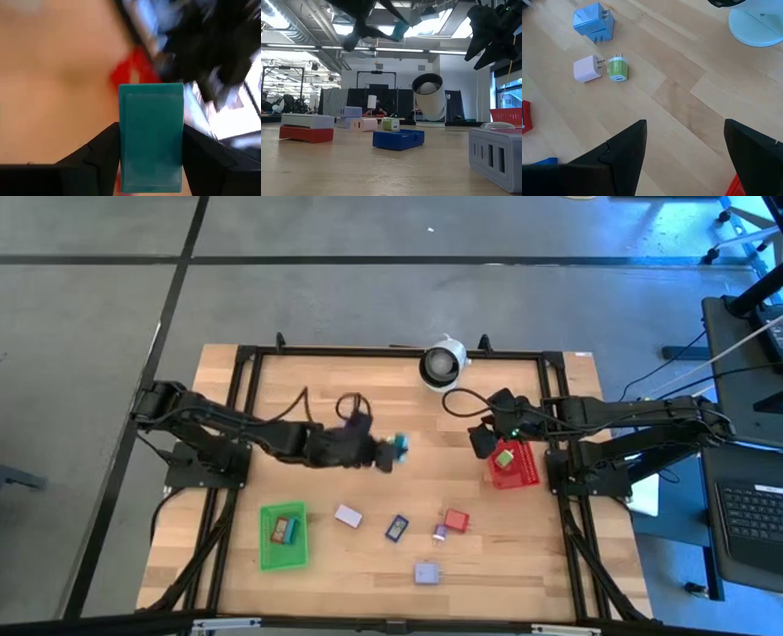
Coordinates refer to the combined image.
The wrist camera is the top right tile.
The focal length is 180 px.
- find the forward offset of the blue plug near (593, 22) from the fingertips along the approach axis
(in centimeters)
- Approximately 25.5 cm.
- How far do I shift left or right to line up with the blue plug near (593, 22)? (in centimeters)
- It comes to 15.5 cm left.
- Is the blue plug near (593, 22) higher or lower than the gripper's aim point in the wrist camera, and by what distance? (in centimeters)
- Target offset 7.2 cm up.
